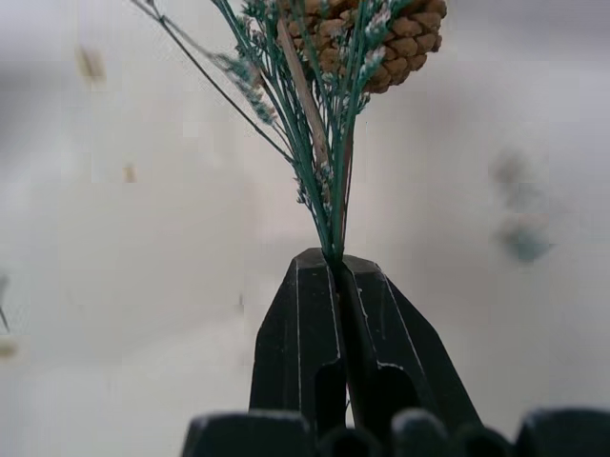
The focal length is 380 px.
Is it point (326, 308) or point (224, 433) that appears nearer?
point (224, 433)

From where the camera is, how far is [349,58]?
0.331 feet

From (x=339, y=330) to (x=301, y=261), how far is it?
25 millimetres

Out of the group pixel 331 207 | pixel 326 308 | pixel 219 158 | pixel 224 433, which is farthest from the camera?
pixel 219 158

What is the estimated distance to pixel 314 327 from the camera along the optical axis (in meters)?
0.066

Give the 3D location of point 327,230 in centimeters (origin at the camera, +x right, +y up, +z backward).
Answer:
(0.7, -0.1, -9.8)

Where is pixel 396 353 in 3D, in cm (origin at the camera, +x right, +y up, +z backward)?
(1.6, -2.1, -6.3)

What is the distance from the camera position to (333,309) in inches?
2.76

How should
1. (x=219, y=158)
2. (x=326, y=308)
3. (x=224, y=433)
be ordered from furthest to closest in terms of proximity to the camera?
(x=219, y=158)
(x=326, y=308)
(x=224, y=433)

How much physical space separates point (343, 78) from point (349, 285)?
0.193 ft

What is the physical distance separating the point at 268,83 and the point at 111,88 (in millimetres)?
147

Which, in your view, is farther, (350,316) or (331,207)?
(331,207)

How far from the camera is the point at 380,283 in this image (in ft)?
0.251

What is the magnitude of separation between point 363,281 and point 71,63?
234 mm

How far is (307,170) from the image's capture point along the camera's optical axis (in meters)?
0.104

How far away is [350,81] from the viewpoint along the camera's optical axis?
0.338ft

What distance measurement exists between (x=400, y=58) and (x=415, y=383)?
0.087m

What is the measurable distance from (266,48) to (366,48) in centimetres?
2.8

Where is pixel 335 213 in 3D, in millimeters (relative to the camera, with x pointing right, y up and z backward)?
(9, 4, -99)

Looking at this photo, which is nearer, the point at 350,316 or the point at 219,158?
the point at 350,316

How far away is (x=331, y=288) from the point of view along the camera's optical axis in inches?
2.98

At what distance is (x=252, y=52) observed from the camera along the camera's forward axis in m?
0.110

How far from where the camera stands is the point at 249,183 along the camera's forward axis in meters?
0.199
